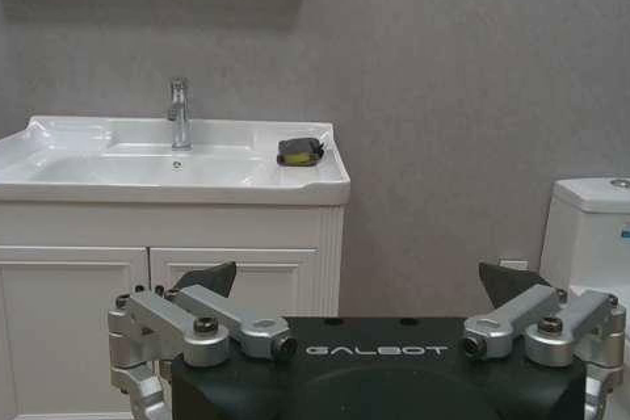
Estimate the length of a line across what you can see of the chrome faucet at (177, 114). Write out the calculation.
Actual size ≈ 18.9 cm
Opposite edges: (175, 77), (180, 149)
Apparent size = √((180 − 175)² + (149 − 77)²) = 72 px
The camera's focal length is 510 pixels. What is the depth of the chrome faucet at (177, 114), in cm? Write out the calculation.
Distance from the camera = focal length × actual size ÷ apparent size = 510 × 18.9 ÷ 72 = 133.9 cm
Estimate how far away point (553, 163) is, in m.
1.528
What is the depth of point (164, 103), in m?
1.394
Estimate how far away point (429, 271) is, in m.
1.584
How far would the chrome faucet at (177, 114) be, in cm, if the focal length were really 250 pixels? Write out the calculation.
Distance from the camera = focal length × actual size ÷ apparent size = 250 × 18.9 ÷ 72 = 65.6 cm
